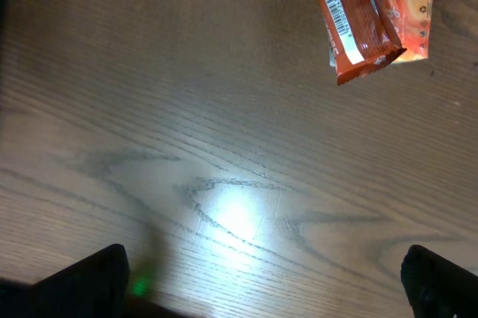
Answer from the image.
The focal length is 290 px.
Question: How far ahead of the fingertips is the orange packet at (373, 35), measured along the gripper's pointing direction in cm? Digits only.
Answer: 14.6

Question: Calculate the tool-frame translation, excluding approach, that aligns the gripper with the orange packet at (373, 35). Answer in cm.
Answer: right 7.7 / up 6.2

